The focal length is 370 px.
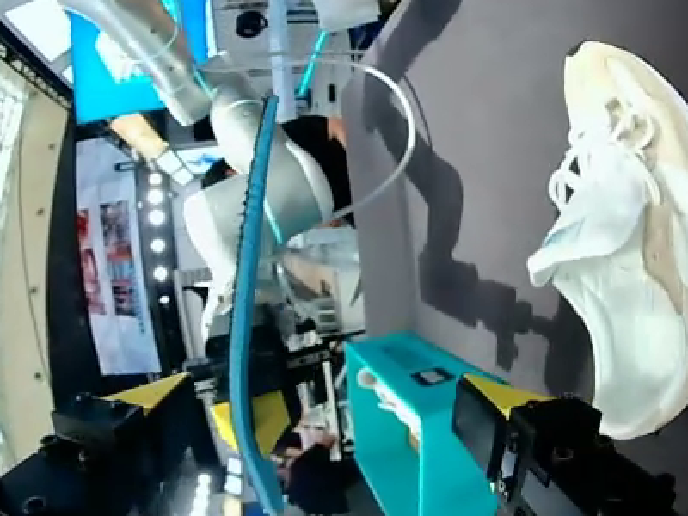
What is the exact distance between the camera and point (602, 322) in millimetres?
208

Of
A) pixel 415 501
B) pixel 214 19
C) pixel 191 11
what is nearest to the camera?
pixel 415 501

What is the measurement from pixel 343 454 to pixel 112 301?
18.054 ft

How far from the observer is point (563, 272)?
205 mm

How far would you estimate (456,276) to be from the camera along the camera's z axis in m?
0.551

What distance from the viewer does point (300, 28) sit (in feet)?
11.244

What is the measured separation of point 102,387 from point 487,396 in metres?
7.083

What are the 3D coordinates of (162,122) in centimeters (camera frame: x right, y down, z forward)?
(-325.2, -241.2, 564.0)

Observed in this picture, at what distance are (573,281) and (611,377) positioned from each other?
75mm

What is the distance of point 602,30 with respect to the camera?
213 mm

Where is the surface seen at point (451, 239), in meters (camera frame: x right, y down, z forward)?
(0.169, -0.027, 0.554)

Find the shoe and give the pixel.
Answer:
(642, 269)

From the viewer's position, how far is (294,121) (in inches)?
55.92

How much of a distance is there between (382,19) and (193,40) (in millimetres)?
1348

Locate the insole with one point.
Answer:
[243, 339]

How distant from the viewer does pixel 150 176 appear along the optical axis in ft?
18.999

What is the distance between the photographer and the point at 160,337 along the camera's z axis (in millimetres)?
5968

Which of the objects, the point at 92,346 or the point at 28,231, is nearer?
the point at 28,231

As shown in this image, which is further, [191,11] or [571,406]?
[191,11]
